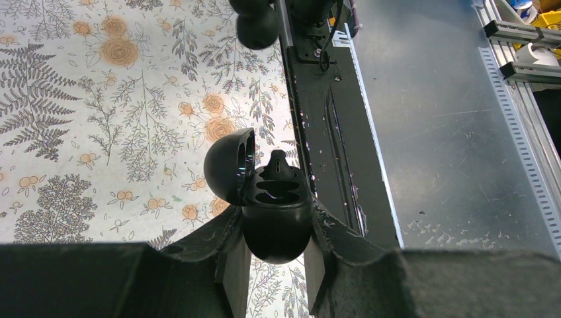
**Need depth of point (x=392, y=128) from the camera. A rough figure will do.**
48 centimeters

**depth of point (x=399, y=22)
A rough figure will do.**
58 centimeters

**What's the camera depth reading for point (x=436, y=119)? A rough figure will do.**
52 centimeters

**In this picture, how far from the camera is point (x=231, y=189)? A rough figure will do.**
9 centimeters

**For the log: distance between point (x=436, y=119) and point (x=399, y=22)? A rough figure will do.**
22 centimeters

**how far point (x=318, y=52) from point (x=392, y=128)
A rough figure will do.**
18 centimeters

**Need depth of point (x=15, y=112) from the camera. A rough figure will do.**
32 centimeters

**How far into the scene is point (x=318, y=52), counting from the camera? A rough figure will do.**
48 centimeters

